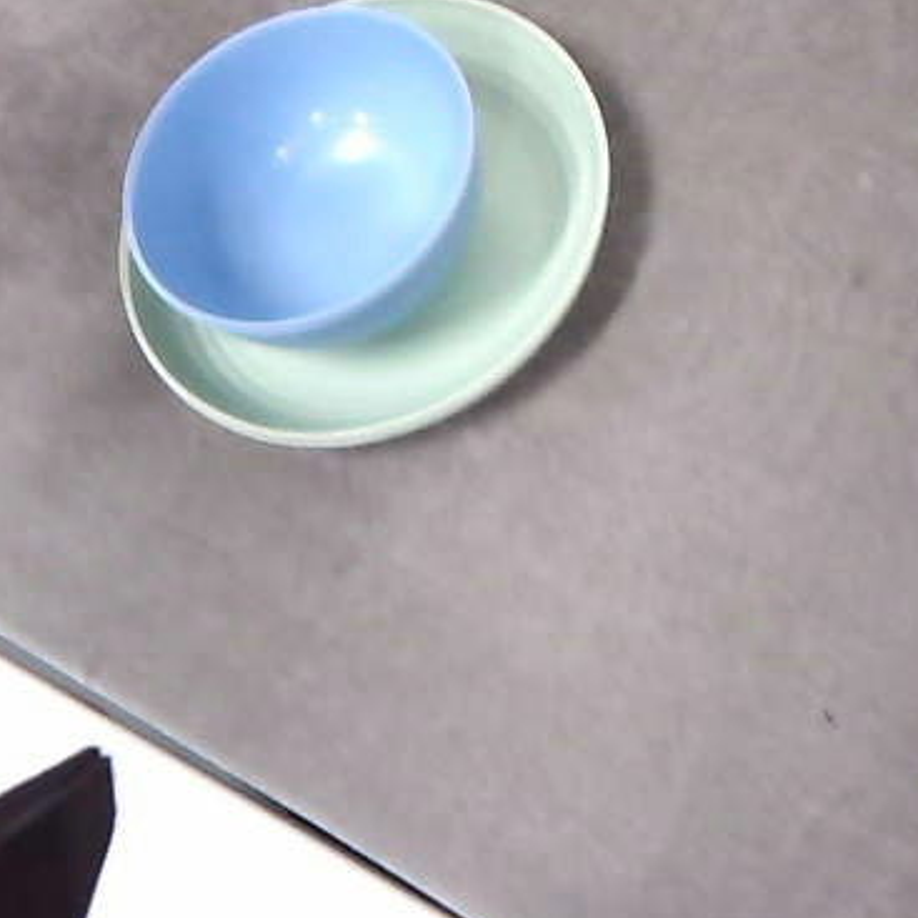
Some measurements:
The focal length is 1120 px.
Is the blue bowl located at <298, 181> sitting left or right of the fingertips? left
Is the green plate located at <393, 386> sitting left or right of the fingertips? left
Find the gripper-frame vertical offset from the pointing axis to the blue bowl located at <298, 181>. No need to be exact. up 3 cm
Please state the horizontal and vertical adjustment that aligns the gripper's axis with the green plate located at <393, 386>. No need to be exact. left 5 cm, then down 4 cm
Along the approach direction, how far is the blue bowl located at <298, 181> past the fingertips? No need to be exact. 37 cm
